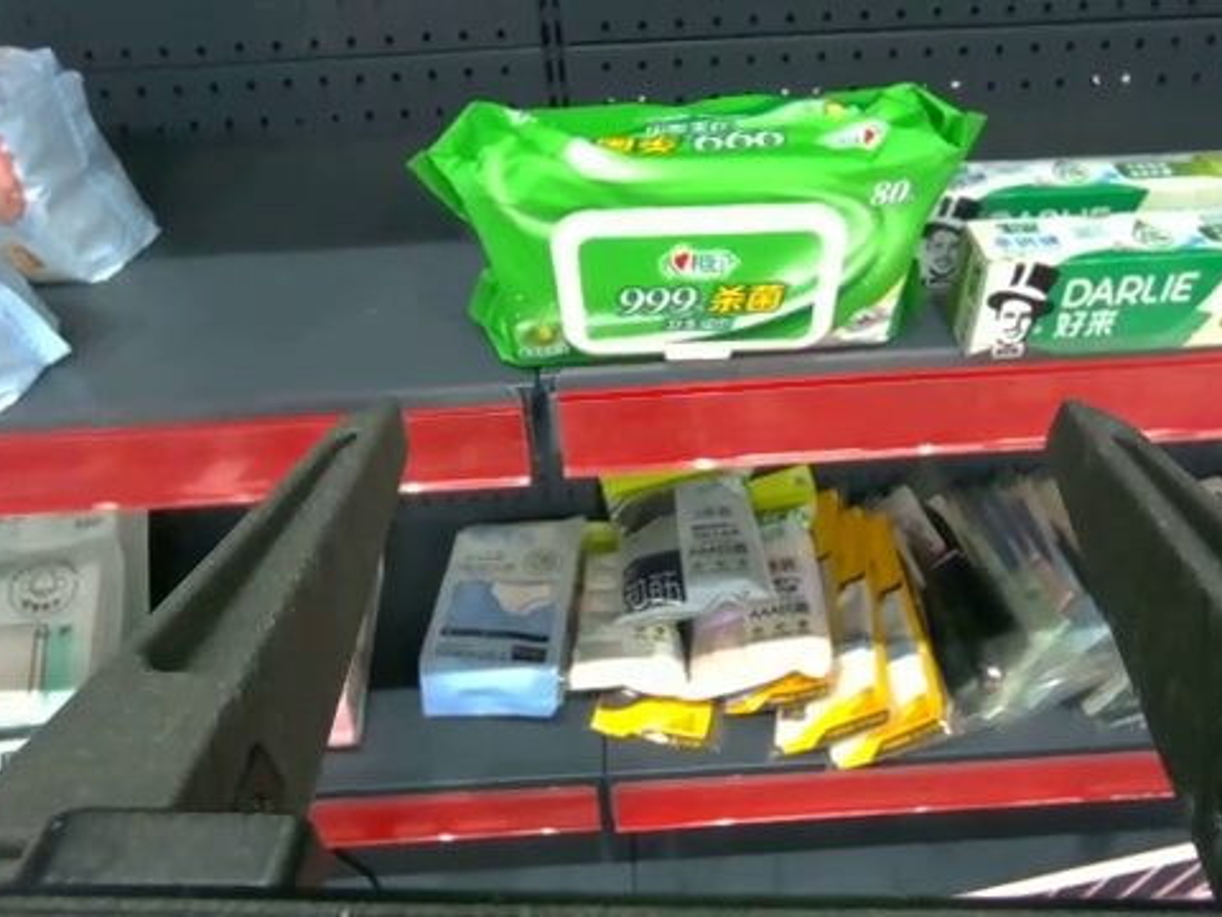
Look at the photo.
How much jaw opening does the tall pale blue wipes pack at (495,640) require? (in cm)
11.8 cm

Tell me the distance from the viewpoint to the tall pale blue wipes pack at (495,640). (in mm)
725 mm

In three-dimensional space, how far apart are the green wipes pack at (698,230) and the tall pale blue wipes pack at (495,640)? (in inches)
19.3 in

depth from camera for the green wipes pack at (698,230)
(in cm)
32.7 cm

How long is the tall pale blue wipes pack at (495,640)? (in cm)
17.1 cm

